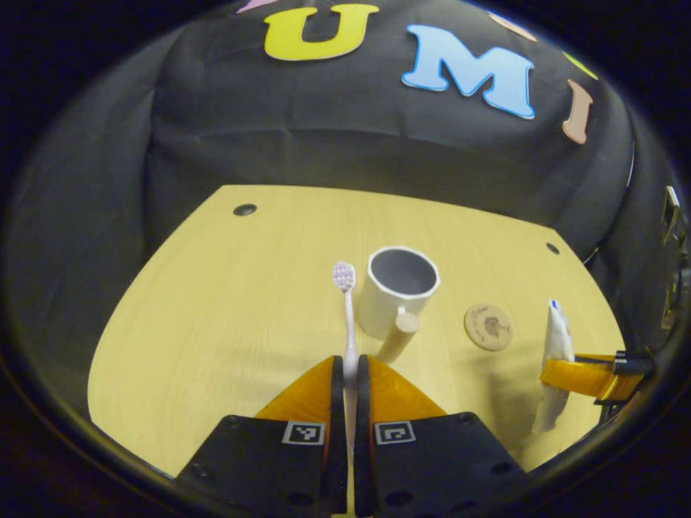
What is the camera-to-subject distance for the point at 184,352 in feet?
0.727

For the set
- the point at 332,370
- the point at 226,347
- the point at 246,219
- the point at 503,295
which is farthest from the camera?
the point at 246,219

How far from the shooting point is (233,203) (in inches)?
20.24

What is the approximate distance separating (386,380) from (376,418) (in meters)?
0.035

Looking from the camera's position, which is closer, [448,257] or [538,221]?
[448,257]

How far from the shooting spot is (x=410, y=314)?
0.188 metres

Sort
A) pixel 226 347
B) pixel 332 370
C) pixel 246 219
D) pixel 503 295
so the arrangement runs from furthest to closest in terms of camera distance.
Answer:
pixel 246 219, pixel 503 295, pixel 226 347, pixel 332 370

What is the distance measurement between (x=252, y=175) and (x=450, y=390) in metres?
0.699

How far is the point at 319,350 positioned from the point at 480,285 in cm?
29.5

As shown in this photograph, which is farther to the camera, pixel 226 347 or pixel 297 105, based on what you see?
pixel 297 105

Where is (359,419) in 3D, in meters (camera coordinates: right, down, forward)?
(0.006, 0.071, 0.070)

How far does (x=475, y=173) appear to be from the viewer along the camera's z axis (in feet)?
1.704

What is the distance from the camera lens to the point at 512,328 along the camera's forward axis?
282mm

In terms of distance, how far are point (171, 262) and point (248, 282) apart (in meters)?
0.179

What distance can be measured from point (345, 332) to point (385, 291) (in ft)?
0.343

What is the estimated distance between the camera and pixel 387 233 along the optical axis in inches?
17.75

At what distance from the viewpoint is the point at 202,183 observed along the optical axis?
579 millimetres

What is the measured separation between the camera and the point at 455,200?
0.582 meters

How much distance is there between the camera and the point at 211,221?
45.1cm

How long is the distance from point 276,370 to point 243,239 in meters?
0.281

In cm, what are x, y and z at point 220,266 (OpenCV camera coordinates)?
(-20.9, 1.3, 34.5)

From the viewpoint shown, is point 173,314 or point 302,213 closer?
point 173,314

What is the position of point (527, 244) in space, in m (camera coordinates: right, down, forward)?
(0.490, -0.049, 0.479)
